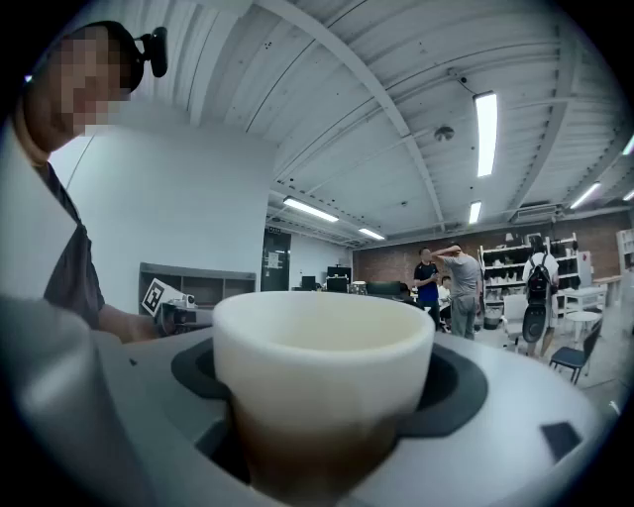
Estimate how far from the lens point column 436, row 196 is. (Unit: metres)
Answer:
2.15 m or so.
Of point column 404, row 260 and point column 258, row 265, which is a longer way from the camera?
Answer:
Point column 404, row 260 is the more distant one.
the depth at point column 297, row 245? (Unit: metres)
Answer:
About 4.53 m.
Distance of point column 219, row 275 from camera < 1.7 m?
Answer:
yes
